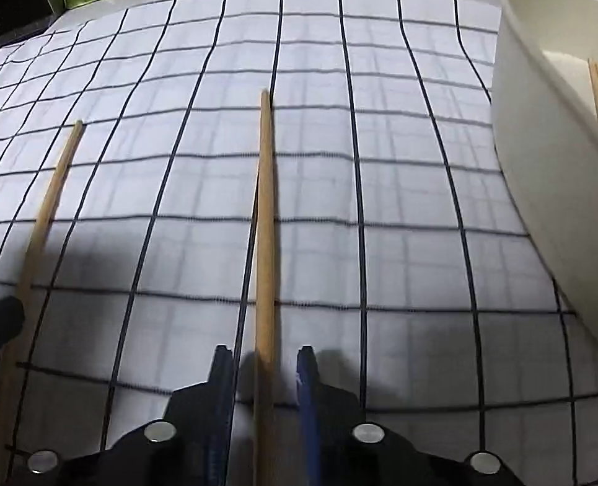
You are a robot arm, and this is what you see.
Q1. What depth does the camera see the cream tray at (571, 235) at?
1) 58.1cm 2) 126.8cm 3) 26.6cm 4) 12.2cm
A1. 4

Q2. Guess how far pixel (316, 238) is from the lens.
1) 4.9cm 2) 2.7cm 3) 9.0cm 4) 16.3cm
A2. 4

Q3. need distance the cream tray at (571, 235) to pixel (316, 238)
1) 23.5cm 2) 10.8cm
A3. 2

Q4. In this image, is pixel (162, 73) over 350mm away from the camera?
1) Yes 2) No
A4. 2

